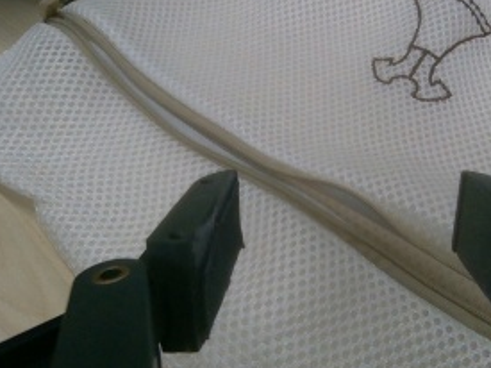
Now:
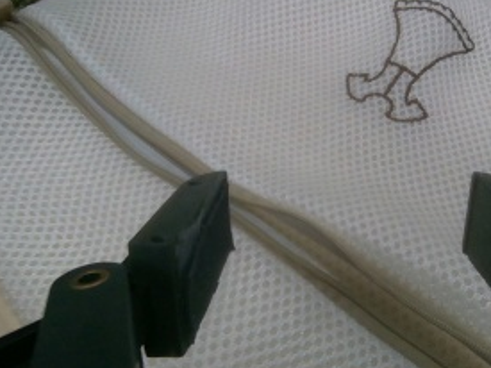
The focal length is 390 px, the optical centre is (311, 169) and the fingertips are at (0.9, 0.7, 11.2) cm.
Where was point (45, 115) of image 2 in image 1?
[94, 102]
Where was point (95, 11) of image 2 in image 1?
[133, 6]
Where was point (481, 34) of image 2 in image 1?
out of view
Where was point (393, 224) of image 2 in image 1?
[427, 191]
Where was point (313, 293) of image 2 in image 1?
[355, 256]
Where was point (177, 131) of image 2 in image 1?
[217, 114]
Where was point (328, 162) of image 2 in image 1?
[360, 139]
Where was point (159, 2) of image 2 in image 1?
out of view
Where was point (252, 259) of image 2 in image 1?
[298, 226]
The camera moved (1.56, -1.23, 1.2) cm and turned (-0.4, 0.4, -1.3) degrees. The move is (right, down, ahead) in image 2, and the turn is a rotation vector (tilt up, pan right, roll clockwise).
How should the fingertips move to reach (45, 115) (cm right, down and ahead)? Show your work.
Same point in image 1: (94, 102)
Lens distortion: small
Without the rotation = (94, 102) rotated by (0.4, -0.4, 1.3) degrees = (92, 94)
Parallax in x = 92 - 45 = 47 px
Pixels from centre = 92 - 311 = -219 px
Depth = (focal length * move right - pixels from centre * move ahead) / parallax = (390 * 1.56 - (-219) * 1.2) / 47 = (608.4 - (-262.8)) / 47 = 871.2 / 47 = 18.5 cm
Right of the camera: about -12.8 cm
Down from the camera: about -2.6 cm
Offset = (right, down, depth) - fingertips = (-12.8, -2.6, 18.5) - (0.9, 0.7, 11.2) = (-13.7, -3.3, 7.3) cm
Between the fingers? no
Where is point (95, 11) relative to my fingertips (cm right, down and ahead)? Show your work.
Same point in image 1: (133, 6)
Lens distortion: small
Without the rotation = (133, 6) rotated by (0.4, -0.4, 1.3) degrees = (133, -2)
Parallax in x = 133 - 95 = 38 px
Pixels from centre = 133 - 311 = -178 px
Depth = (focal length * move right - pixels from centre * move ahead) / parallax = (390 * 1.56 - (-178) * 1.2) / 38 = (608.4 - (-213.6)) / 38 = 822 / 38 = 21.6 cm
Right of the camera = (x - centre x) * depth / focal length = (95 - 311) * 21.6 / 390 = -12.0 cm
Down from the camera = (y - centre y) * depth / focal length = (11 - 169) * 21.6 / 390 = -8.8 cm
Offset = (right, down, depth) - fingertips = (-12.0, -8.8, 21.6) - (0.9, 0.7, 11.2) = (-12.9, -9.5, 10.4) cm
Between the fingers? no
